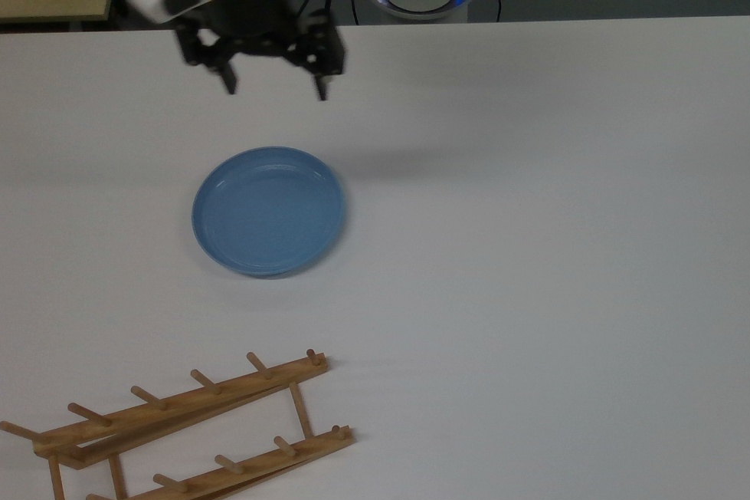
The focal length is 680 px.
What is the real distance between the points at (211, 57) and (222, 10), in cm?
10.7
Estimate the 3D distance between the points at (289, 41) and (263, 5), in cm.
6.2
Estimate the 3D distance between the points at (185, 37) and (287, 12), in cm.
10.5
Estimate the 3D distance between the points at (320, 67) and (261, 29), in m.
0.09
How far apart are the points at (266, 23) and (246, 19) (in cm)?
1.9
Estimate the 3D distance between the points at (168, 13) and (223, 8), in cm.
5.4
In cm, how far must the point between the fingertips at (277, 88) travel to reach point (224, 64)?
6.3
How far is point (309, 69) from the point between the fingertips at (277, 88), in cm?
6.7
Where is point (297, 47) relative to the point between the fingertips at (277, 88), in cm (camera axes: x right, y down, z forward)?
3.5, -2.4, -5.6
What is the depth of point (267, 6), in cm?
57.2
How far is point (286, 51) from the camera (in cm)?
63.3
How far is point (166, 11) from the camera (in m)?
0.51
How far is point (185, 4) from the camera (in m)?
0.52
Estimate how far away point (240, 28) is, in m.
0.58
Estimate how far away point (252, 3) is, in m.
0.56
